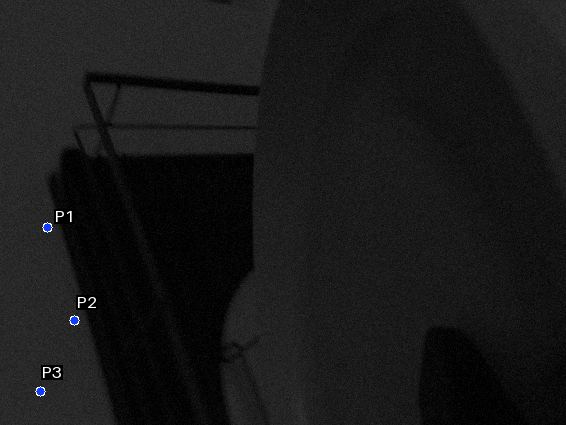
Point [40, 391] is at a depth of 0.374 m.
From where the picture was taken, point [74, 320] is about 0.409 m away.
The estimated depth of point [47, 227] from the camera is 0.430 m.
